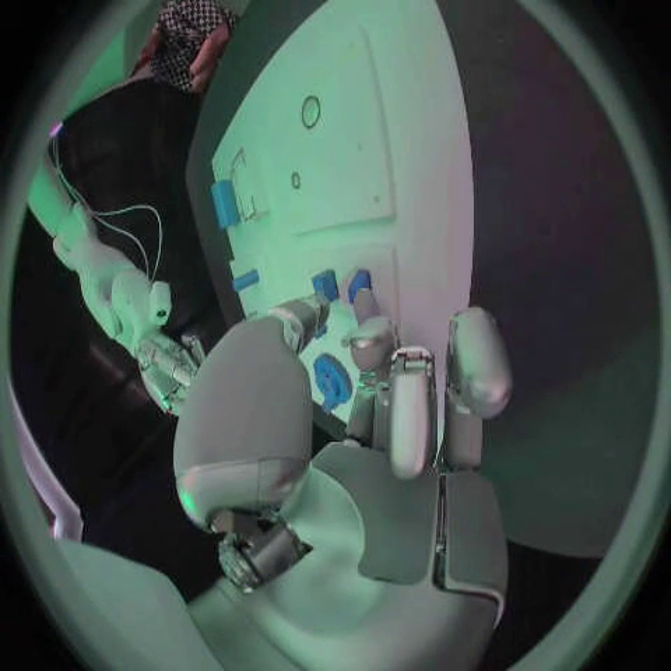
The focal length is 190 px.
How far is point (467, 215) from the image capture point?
0.088 m

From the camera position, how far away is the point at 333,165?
0.399ft

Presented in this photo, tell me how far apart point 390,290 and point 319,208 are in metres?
0.081

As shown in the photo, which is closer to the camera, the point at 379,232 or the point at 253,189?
the point at 379,232

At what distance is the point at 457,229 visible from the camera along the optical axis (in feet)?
0.312

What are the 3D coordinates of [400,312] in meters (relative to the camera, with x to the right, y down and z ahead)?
(0.049, -0.015, 0.145)

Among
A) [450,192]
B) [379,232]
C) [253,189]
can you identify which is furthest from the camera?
[253,189]

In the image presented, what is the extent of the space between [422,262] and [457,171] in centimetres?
5.3

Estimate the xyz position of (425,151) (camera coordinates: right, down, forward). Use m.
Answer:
(0.052, -0.088, 0.086)

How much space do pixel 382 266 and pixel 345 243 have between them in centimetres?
3.7

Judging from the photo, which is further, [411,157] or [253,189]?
[253,189]

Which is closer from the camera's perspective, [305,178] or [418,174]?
[418,174]

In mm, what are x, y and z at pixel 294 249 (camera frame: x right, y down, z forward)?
(-48, -75, 195)

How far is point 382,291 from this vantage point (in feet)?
0.470

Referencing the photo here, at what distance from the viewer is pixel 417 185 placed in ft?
0.324

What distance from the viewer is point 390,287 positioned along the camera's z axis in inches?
5.40

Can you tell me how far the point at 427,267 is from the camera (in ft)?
0.386

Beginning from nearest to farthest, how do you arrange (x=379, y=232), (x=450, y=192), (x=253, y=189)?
(x=450, y=192)
(x=379, y=232)
(x=253, y=189)

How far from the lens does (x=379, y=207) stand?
11.6 cm

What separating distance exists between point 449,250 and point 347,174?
0.083m

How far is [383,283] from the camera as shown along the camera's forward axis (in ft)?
0.458

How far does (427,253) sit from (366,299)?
4.9 centimetres

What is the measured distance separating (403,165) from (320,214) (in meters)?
0.076
